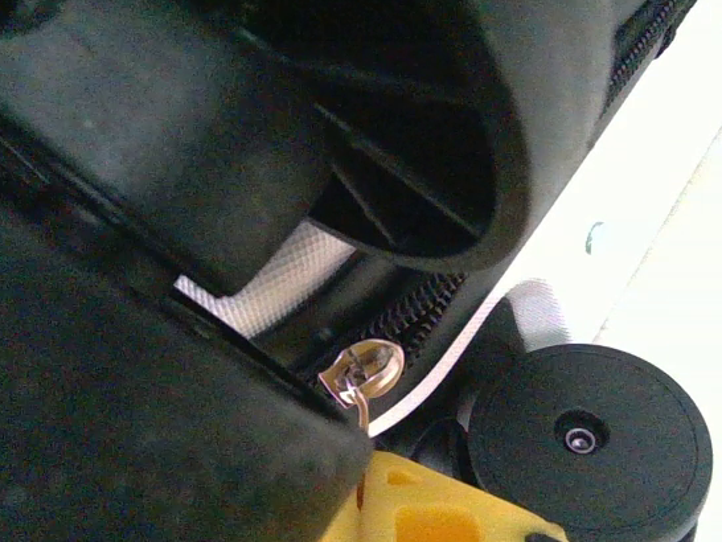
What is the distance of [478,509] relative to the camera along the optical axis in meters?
0.07

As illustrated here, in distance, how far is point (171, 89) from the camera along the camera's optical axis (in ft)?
0.17

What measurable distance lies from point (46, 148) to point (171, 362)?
22 mm

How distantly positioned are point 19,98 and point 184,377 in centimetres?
2.8

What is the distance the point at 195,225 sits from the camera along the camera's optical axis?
2.13 inches

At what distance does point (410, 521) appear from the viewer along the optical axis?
0.07m

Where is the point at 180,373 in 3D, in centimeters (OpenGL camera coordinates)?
(-1.7, -0.9, -4.7)

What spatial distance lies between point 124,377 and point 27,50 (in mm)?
29

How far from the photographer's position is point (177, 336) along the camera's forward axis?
4.7cm

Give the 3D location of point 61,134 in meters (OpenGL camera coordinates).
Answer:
(-0.026, 0.012, -0.045)

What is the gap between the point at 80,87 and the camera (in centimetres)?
4.6

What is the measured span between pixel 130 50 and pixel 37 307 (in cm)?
2.6

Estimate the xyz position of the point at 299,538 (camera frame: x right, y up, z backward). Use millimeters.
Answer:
(-7, -30, -57)

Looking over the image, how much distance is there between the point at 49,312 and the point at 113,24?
2.7 centimetres

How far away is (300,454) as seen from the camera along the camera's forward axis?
5.5 cm

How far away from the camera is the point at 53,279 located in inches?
1.65

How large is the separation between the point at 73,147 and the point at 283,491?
3.9cm

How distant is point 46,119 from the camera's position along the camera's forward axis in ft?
0.15
